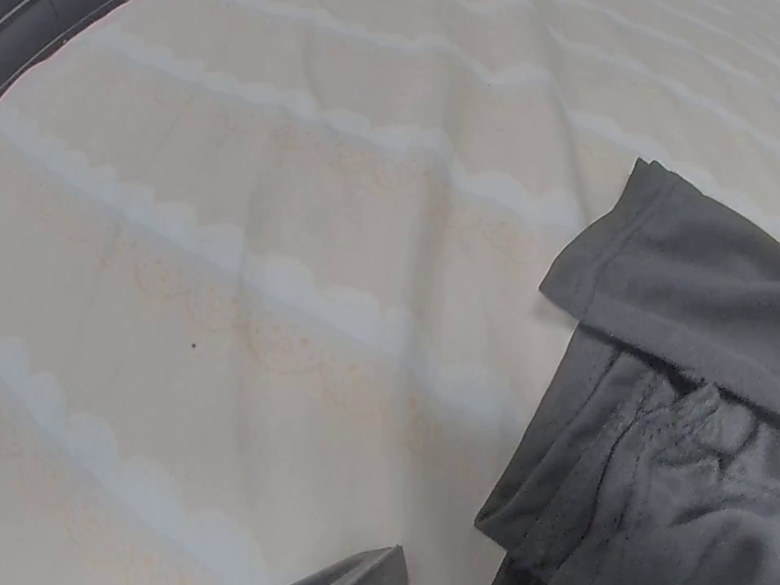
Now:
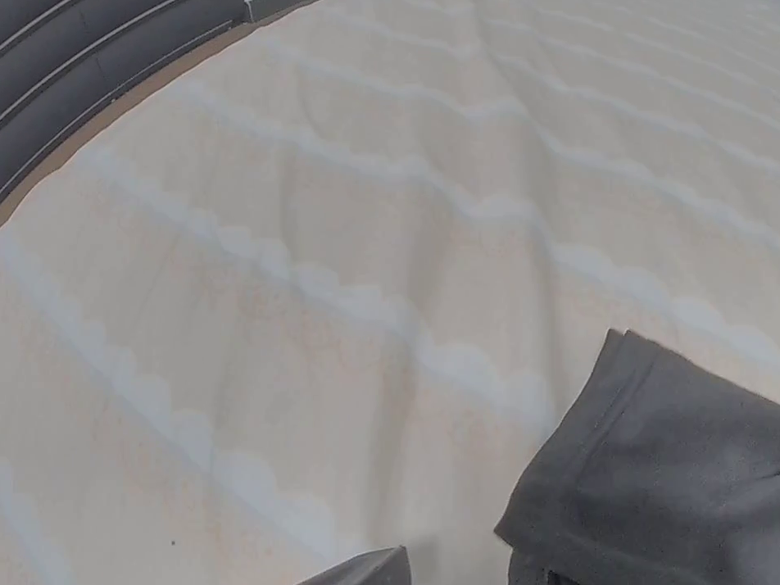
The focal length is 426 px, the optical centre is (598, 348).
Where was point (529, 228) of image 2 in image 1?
[546, 93]
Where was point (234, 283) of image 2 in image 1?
[263, 124]
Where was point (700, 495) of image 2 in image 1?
[715, 296]
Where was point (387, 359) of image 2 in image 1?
[424, 180]
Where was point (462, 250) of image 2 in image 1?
[487, 104]
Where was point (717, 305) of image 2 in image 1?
[710, 170]
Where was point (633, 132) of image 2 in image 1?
[628, 36]
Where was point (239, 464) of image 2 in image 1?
[273, 267]
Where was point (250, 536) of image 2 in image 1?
[284, 330]
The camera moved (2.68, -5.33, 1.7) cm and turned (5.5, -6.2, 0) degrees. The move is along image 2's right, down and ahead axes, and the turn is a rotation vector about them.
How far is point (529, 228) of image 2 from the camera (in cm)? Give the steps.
Same point in image 1: (546, 93)
Lens distortion: too large to triangulate
Estimated depth ~ 18.8 cm
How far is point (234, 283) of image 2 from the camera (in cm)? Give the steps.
Same point in image 1: (263, 124)
Lens distortion: too large to triangulate
Estimated depth ~ 14.4 cm
